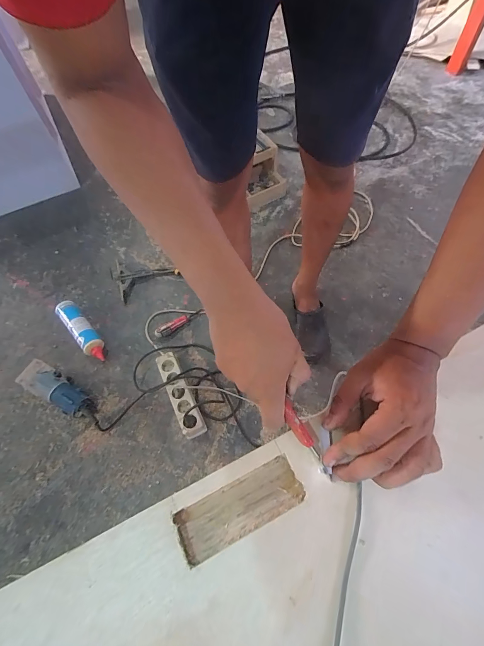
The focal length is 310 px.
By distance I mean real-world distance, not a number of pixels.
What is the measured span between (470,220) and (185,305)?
0.927m

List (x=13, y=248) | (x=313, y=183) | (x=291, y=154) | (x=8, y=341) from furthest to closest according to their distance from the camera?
1. (x=291, y=154)
2. (x=13, y=248)
3. (x=8, y=341)
4. (x=313, y=183)

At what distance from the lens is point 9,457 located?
886 mm

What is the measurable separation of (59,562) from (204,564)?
0.451 feet

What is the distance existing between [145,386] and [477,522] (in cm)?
86.2

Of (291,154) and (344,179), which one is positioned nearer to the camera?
(344,179)

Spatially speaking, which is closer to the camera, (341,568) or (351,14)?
(341,568)

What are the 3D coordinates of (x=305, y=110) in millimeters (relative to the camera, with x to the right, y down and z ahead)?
(115, -386, 563)

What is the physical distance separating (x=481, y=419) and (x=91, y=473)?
0.910 meters

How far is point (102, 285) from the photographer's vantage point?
3.903 ft

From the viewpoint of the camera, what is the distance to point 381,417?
29.1 centimetres

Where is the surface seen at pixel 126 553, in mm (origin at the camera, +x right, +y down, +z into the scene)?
(-110, 219, 296)

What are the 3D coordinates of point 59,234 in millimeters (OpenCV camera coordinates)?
(-781, -379, 1330)

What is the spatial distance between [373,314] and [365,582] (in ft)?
2.867

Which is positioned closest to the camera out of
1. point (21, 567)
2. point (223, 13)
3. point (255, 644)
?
point (255, 644)

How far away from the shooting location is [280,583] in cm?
27.9

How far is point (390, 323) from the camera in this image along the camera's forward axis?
40.26 inches

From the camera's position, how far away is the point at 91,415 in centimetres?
90.7

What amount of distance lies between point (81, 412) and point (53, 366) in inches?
8.60

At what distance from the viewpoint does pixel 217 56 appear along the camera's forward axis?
1.470 ft

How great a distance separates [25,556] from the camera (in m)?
0.766

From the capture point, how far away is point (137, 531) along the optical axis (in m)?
0.303

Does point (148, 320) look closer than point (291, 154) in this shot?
Yes
